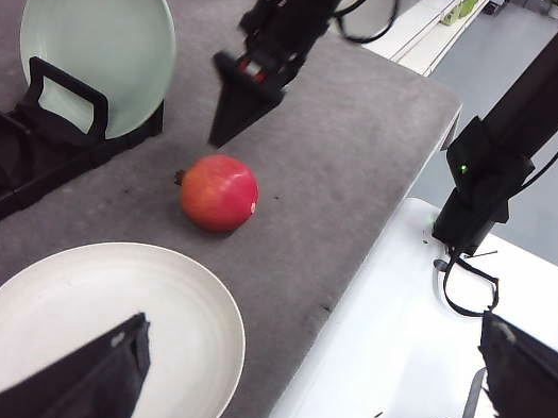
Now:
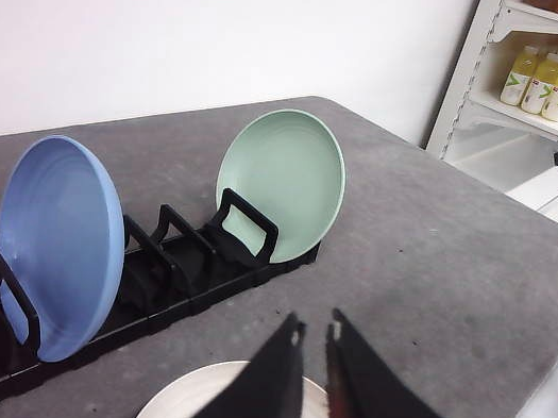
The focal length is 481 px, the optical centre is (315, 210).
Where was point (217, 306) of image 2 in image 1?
[51, 195]
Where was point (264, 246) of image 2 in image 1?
[94, 120]
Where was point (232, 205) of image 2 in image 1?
[46, 78]
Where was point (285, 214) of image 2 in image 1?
[113, 82]
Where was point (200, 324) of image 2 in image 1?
[34, 217]
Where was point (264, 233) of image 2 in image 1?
[91, 106]
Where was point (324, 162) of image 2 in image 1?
[147, 13]
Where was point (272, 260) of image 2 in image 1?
[108, 135]
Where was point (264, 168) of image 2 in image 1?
[76, 29]
